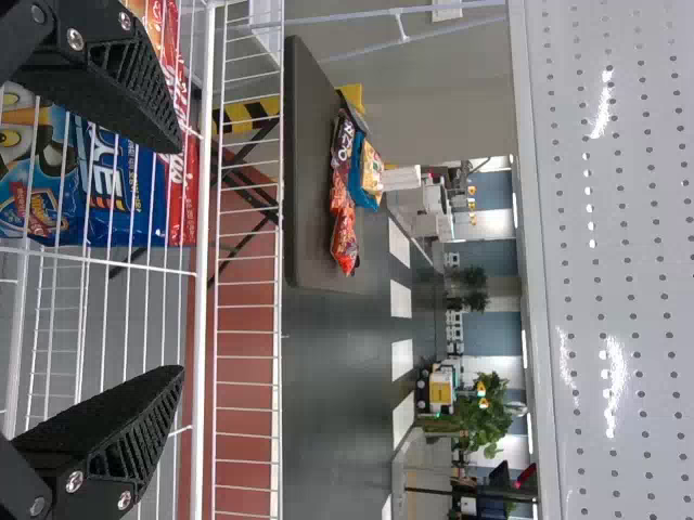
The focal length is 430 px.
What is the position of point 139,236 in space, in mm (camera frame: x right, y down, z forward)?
(-224, -22, 449)

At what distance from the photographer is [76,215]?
41.2 centimetres

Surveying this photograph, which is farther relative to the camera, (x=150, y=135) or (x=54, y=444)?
(x=150, y=135)

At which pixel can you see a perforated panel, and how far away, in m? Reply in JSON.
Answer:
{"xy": [607, 260], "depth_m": 0.361}

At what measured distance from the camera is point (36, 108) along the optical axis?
15.62 inches

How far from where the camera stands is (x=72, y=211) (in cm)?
41.0

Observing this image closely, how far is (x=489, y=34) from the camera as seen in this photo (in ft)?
5.18

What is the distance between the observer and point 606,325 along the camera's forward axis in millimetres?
354

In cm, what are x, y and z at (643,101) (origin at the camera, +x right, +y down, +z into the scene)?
(25.1, -13.5, 36.5)

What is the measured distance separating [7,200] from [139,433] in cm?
40.0

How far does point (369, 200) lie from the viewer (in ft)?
5.68

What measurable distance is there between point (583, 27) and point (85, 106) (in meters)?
0.42

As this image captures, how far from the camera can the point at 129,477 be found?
0.372ft

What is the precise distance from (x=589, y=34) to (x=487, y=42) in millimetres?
1389

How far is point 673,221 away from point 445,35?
152.1 centimetres

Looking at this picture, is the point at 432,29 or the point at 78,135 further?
the point at 432,29

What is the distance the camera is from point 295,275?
1.20 m

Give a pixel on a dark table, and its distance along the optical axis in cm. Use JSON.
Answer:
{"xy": [313, 172], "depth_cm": 136.8}
